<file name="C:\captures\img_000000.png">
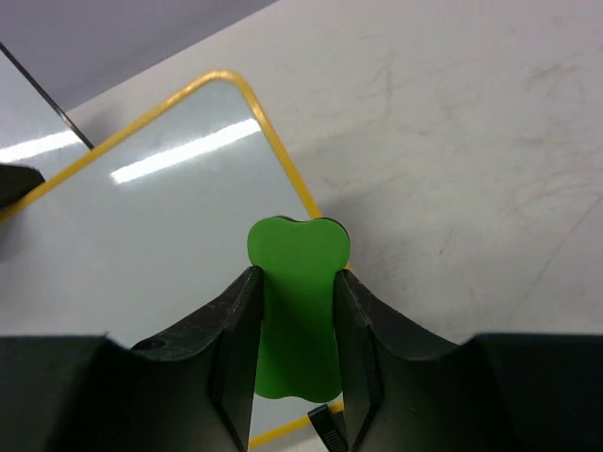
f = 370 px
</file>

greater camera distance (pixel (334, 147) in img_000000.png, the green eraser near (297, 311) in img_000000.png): pixel (334, 147) in img_000000.png
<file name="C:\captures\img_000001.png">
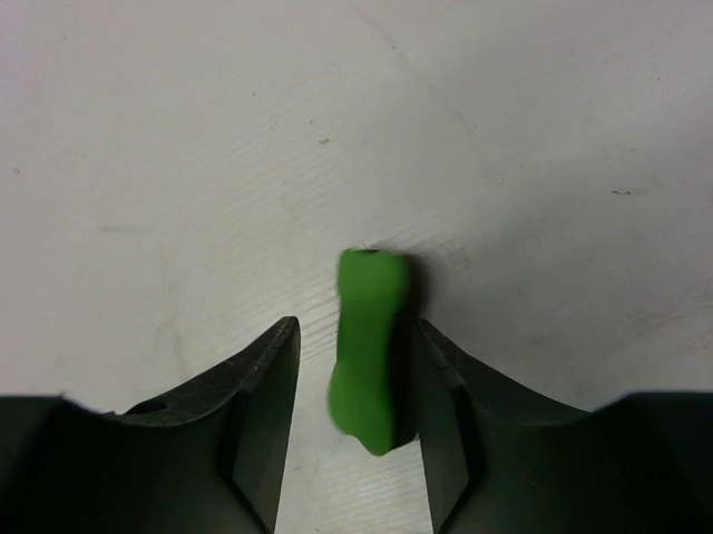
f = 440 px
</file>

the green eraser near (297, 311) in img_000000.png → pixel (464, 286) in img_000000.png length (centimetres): 15
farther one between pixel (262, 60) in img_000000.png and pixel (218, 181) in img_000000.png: pixel (262, 60) in img_000000.png
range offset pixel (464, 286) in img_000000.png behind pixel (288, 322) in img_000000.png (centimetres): 11
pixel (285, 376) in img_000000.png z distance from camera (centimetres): 14
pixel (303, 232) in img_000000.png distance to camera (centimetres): 14
